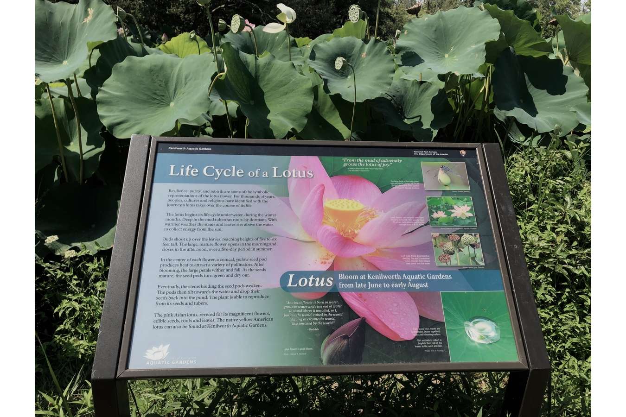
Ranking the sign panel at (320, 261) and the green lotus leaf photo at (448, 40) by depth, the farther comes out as the green lotus leaf photo.
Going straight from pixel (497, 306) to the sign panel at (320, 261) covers 44 centimetres.
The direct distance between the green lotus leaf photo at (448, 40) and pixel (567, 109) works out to 58 centimetres.
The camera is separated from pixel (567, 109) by 253 centimetres.
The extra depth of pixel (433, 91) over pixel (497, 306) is 106 centimetres.
